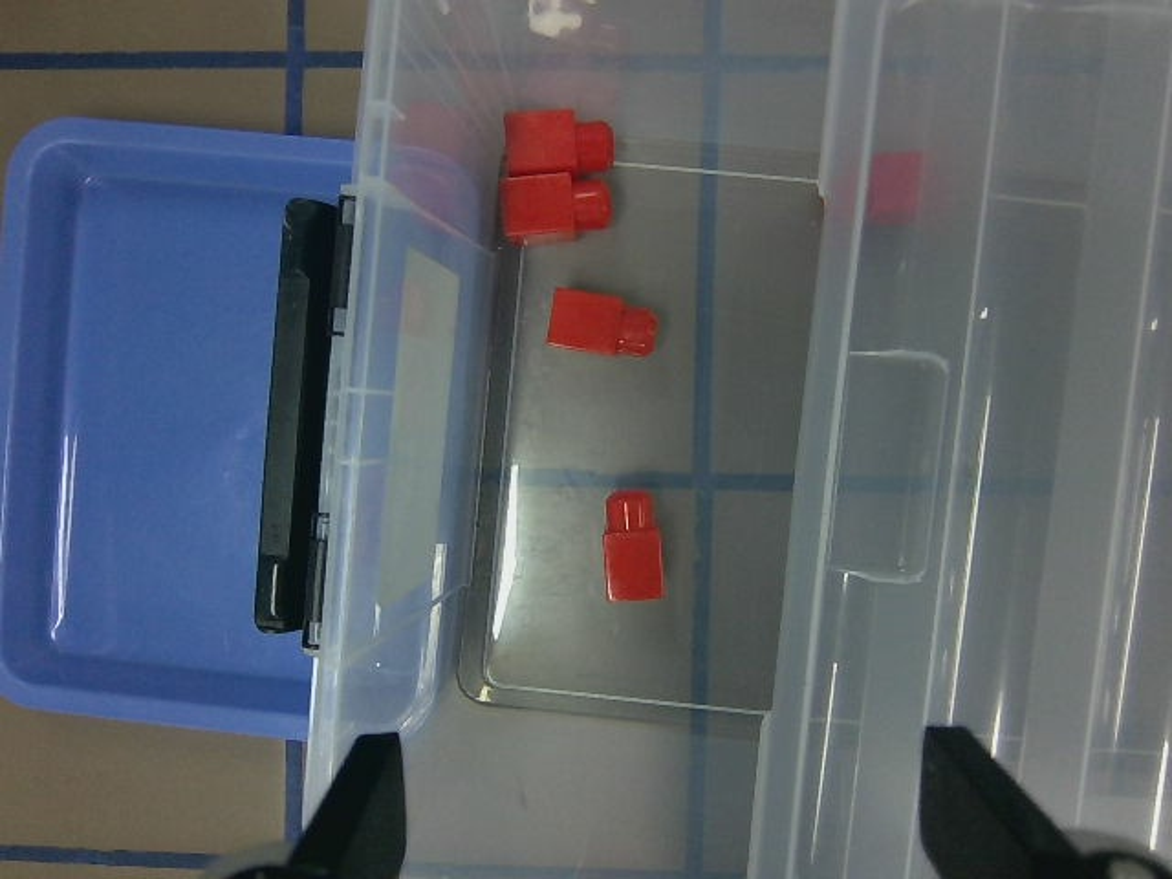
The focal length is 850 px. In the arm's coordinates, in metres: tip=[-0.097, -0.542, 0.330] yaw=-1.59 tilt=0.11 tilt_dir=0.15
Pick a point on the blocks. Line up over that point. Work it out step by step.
Blocks: at (632, 542)
Spot straight below the gripper: (630, 548)
Error right in the picture: about 0.002 m
Error up in the picture: about 0.003 m
Picture right, in the arm's axes = (cos(yaw), sin(yaw)) = (cos(-1.59), sin(-1.59)) = (-0.019, -1.000)
Picture up, in the arm's axes = (-sin(yaw), cos(yaw)) = (1.000, -0.019)
Move = error right * picture right + error up * picture up = 0.002 * (-0.019, -1.000) + 0.003 * (1.000, -0.019) = (0.003, -0.002) m
New position = tip + move = (-0.097, -0.542) + (0.003, -0.002) = (-0.094, -0.544) m
Length of the move = sqrt(0.003^2 + (-0.002)^2) = 0.004 m
Lined up already (within 0.02 m)? 0.004 < 0.02, so yes
